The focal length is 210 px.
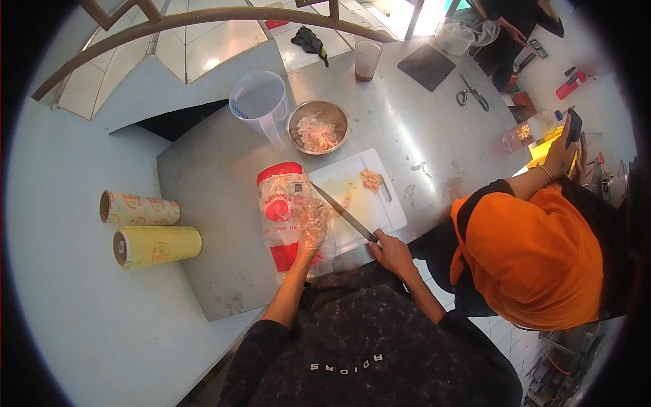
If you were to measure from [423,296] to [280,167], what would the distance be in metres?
0.507

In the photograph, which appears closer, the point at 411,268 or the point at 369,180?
the point at 411,268

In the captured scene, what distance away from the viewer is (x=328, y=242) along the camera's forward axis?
483 millimetres

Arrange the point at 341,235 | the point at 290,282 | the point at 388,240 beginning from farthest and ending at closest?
the point at 341,235
the point at 388,240
the point at 290,282

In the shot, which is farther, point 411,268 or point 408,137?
point 408,137

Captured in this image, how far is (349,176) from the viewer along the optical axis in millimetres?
590

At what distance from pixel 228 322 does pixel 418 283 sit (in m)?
0.756

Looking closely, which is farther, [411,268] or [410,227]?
[410,227]

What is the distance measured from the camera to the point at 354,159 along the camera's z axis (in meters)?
0.598

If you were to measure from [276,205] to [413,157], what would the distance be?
43.3 centimetres

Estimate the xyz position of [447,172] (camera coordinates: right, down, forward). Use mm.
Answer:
(391, -113, 579)

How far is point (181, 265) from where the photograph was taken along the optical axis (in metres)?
0.607

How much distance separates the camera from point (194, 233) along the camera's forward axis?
0.574 metres

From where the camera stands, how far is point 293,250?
561mm

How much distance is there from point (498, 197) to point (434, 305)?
0.866ft

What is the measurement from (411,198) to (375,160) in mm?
156

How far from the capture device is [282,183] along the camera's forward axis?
1.813 feet

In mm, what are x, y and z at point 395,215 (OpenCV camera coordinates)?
(202, 23, 575)

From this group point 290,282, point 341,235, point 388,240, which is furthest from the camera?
point 341,235

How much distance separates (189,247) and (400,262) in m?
0.598

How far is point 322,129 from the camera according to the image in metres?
0.571

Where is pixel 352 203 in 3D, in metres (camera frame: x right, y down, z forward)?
(0.076, -0.013, 0.576)

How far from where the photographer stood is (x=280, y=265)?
0.579 meters
